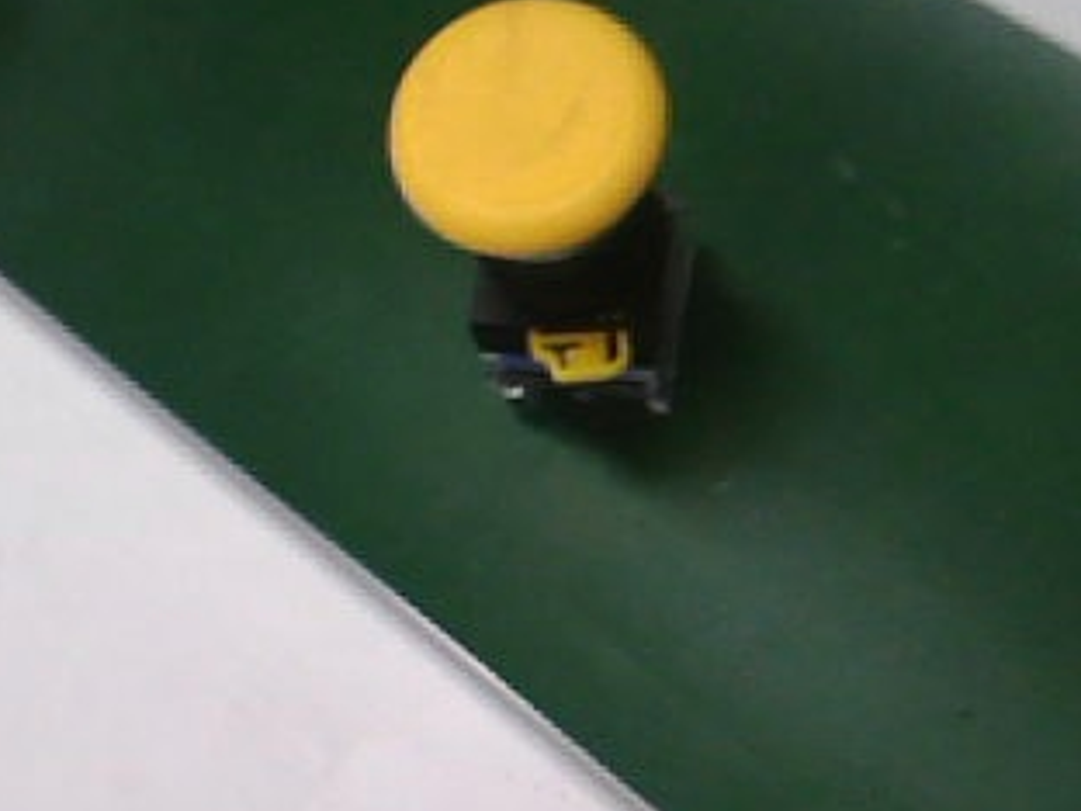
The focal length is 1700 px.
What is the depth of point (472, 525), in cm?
29.0
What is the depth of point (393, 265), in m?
0.31
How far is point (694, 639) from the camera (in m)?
0.28
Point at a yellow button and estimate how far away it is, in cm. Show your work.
Pixel: (528, 129)
Opposite edges: (389, 128), (666, 128)
Size in pixels = 666 - 389 = 277 px
Physical size ~ 3.6 cm
Depth = focal length * physical size / size in pixels = 1700 * 3.6 / 277 = 22.1 cm
